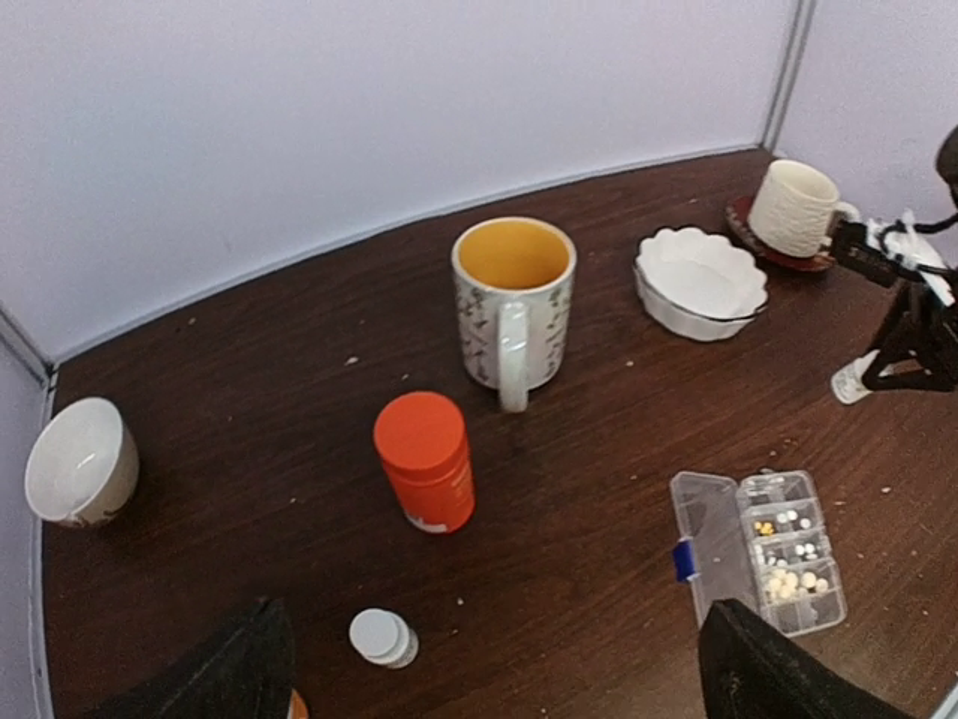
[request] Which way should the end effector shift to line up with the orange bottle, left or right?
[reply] left
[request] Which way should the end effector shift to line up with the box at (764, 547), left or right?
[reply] right
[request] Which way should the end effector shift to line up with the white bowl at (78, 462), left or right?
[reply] left
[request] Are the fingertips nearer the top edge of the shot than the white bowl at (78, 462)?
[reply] no
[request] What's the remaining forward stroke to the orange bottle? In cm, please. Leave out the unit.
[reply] 16.2
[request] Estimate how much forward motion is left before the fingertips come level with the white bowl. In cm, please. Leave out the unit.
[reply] 21.1
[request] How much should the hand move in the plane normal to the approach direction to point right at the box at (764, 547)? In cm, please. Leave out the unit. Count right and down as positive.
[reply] (19.9, 16.4)
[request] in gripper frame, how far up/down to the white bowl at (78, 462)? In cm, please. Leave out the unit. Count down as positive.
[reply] 12.4
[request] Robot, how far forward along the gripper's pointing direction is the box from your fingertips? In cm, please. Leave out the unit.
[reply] 18.1
